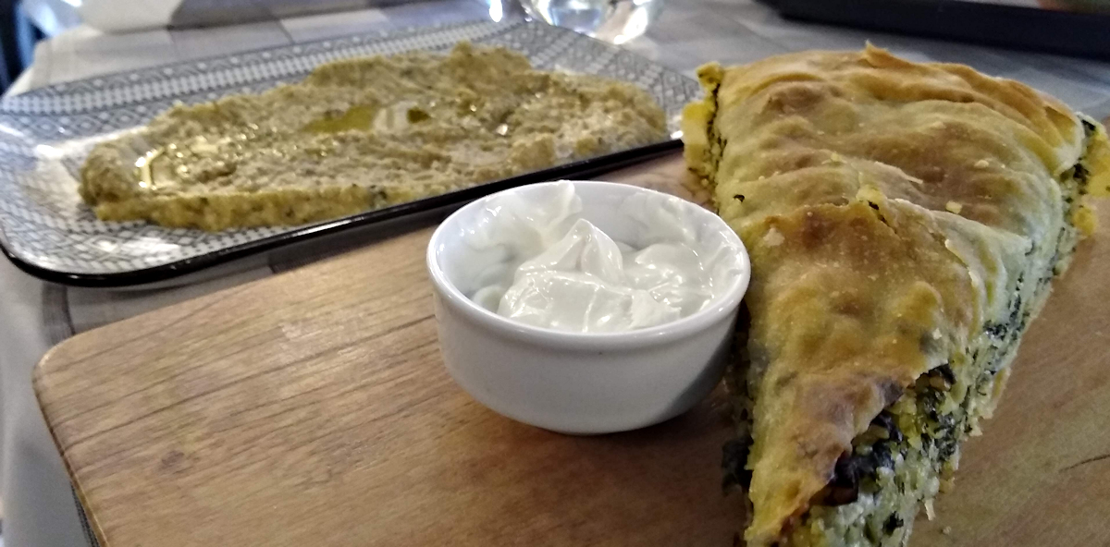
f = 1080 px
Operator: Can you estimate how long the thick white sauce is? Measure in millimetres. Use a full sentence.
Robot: From one end to the other, the thick white sauce is roughly 60 mm.
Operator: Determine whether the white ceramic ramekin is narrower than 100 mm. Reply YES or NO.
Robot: YES
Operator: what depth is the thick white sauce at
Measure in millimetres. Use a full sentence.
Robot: In this image, the depth of the thick white sauce is roughly 242 mm.
